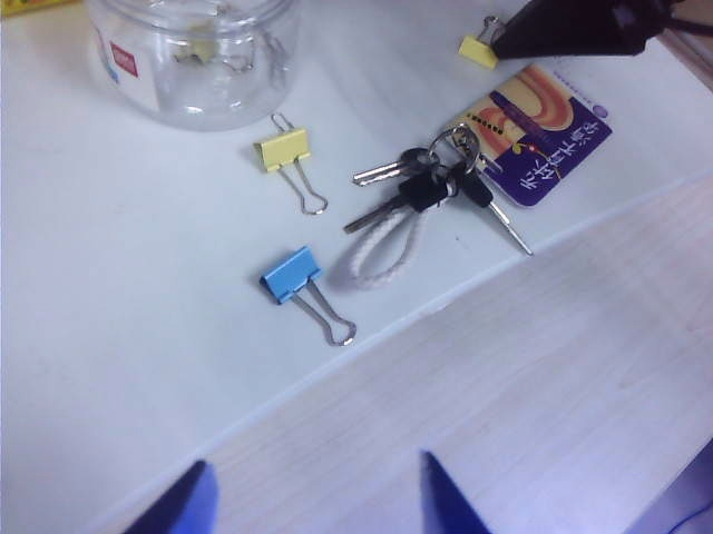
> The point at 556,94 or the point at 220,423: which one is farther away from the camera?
point at 556,94
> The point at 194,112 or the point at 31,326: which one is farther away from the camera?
point at 194,112
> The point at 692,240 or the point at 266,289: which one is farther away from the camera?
point at 692,240
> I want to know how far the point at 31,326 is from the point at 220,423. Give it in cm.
8.5
